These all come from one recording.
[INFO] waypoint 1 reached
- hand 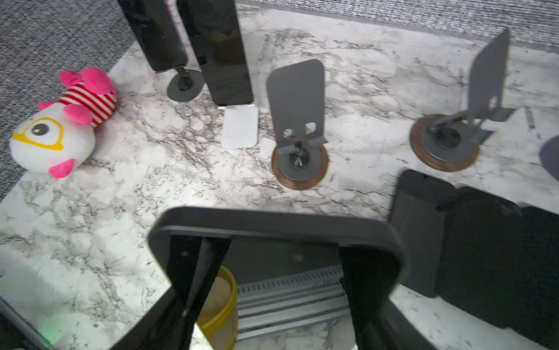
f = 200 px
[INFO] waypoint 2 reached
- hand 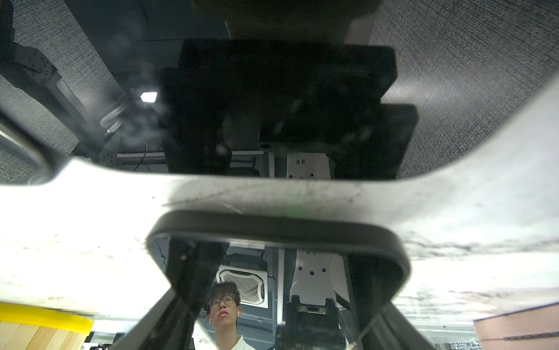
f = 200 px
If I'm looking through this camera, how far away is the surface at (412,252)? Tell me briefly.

Maybe 7.9 centimetres.

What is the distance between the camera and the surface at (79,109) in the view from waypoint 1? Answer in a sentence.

I'd estimate 33.3 centimetres.

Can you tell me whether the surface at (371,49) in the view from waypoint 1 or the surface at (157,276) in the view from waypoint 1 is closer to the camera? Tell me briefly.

the surface at (157,276) in the view from waypoint 1

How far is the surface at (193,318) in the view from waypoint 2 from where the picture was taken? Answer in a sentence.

Its depth is about 7.0 centimetres.

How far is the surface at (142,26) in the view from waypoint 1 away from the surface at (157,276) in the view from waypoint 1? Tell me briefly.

approx 36.9 centimetres

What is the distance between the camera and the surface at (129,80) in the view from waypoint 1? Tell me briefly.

Around 45.0 centimetres.

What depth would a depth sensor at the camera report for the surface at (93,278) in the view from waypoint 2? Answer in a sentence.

That's 12.9 centimetres.

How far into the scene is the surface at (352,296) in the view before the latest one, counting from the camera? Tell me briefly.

Roughly 7.1 centimetres from the viewpoint.

